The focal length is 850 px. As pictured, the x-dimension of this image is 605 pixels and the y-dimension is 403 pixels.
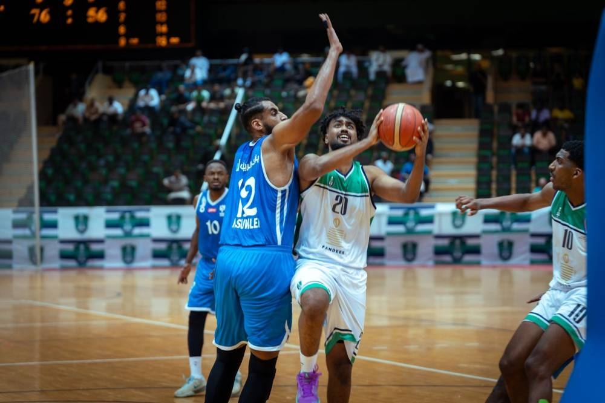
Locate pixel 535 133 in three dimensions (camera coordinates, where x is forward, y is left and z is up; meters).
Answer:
(19.70, -5.43, 1.59)

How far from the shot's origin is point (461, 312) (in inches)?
430

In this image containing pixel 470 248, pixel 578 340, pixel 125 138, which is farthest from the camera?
pixel 125 138

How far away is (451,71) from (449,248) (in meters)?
12.1

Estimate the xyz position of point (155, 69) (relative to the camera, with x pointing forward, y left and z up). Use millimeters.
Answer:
(24281, 4210, 3794)

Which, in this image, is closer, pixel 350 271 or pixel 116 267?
pixel 350 271

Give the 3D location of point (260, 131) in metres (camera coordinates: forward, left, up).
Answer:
(5.19, 0.26, 0.43)

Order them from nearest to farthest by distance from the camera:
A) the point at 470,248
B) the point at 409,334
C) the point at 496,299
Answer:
the point at 409,334
the point at 496,299
the point at 470,248

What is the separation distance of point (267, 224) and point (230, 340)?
2.30 feet

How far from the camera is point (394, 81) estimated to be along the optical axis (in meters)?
23.5

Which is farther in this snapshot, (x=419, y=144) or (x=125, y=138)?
(x=125, y=138)

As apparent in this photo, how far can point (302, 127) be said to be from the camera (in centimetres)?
461

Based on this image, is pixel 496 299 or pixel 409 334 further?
pixel 496 299

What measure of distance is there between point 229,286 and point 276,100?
17.0m

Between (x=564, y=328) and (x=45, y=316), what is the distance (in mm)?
7976

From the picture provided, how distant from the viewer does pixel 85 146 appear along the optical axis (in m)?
21.9

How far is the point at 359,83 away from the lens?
890 inches

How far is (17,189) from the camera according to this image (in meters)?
17.2

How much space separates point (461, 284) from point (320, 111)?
1002cm

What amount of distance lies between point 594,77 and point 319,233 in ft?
8.23

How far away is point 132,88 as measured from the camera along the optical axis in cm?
2500

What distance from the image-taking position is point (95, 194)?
19969 mm

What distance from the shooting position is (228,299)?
15.8 feet
